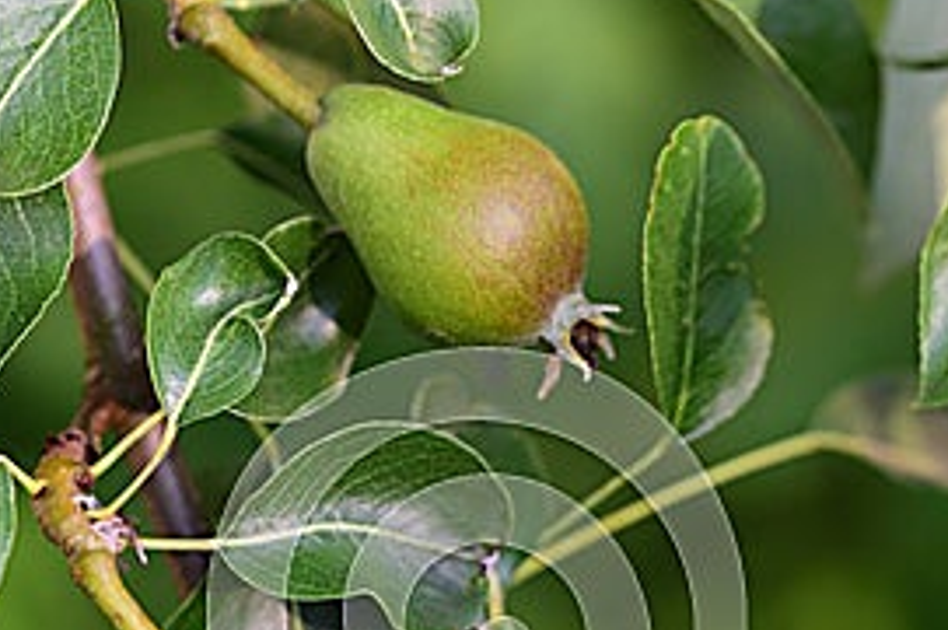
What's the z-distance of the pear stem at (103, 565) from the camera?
Approx. 18.5 in
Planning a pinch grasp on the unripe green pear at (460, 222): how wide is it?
Approx. 1.1 in
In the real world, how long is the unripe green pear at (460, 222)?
Approx. 1.8 in
